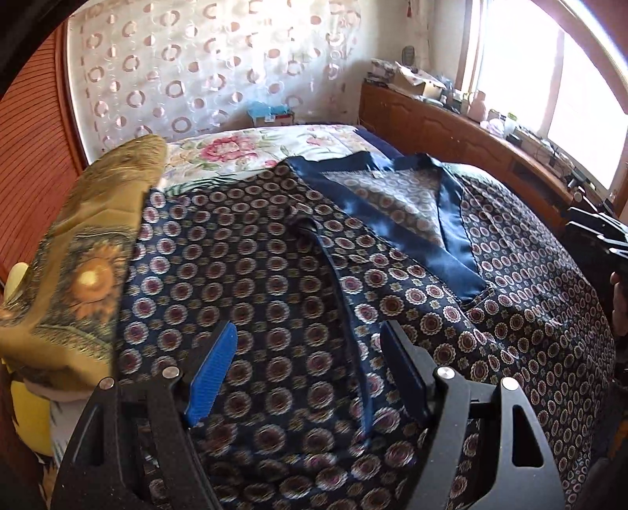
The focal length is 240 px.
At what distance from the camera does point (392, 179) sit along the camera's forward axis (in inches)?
10.64

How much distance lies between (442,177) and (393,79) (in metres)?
1.664

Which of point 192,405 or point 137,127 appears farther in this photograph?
point 137,127

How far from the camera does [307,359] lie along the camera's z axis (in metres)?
0.129

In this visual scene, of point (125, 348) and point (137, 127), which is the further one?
point (137, 127)

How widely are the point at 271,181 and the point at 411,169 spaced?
19.1cm

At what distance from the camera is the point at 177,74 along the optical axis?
108.3 cm

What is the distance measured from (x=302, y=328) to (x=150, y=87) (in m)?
1.895

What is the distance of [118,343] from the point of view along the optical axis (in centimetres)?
10.4

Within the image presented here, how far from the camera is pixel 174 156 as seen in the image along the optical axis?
866 millimetres

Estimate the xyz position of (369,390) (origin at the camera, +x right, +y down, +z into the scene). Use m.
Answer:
(0.033, 0.067, 0.115)

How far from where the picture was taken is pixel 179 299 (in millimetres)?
146

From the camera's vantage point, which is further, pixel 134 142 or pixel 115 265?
pixel 134 142

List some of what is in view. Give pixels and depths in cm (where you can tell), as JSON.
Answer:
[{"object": "bright window", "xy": [550, 79]}, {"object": "wooden cabinet", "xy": [439, 121], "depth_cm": 110.1}, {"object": "floral bedspread", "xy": [251, 151], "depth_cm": 89.6}, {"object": "patterned robe", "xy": [274, 283], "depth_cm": 16.2}, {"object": "sunflower-print cushion", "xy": [84, 270]}]

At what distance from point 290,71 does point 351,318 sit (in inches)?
74.42

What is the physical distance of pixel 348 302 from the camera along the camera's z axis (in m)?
0.151

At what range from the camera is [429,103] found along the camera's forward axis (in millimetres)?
1132

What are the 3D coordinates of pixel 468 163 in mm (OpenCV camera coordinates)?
(869, -550, 1028)
